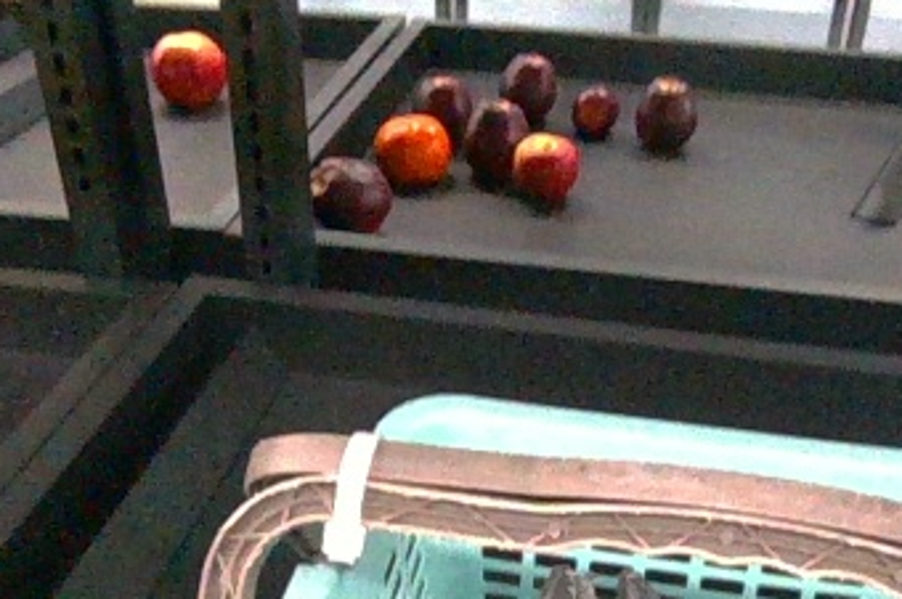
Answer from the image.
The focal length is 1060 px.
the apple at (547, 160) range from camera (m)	1.162
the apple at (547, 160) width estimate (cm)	7.4
